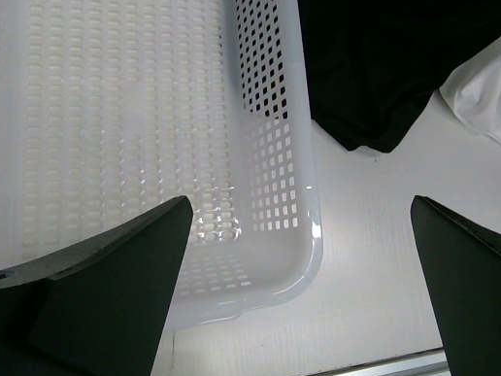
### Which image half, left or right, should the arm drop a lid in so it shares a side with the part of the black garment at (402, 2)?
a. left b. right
b

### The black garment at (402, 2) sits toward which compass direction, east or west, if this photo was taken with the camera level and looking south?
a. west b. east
a

